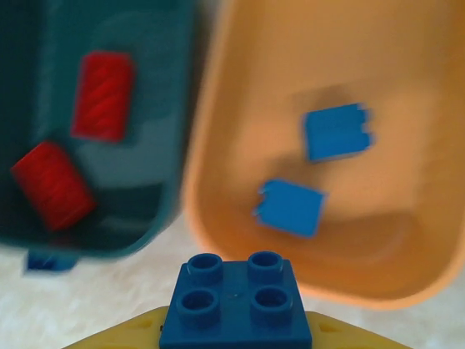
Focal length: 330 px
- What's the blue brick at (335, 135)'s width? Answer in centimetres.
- 3.9 cm.
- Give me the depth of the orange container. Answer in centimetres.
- 23.9 cm.
